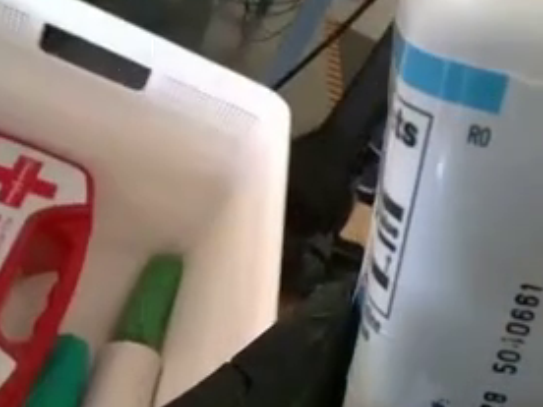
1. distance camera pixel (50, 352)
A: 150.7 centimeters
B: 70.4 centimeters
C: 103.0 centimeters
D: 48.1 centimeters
D
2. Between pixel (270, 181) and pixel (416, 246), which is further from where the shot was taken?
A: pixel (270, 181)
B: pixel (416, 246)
A
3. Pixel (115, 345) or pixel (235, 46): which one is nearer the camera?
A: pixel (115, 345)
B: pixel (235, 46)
A
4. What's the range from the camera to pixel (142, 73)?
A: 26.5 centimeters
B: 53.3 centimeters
B
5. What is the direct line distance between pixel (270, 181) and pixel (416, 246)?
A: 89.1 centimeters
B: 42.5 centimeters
B
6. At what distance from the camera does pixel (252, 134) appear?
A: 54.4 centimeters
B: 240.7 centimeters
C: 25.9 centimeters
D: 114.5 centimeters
A
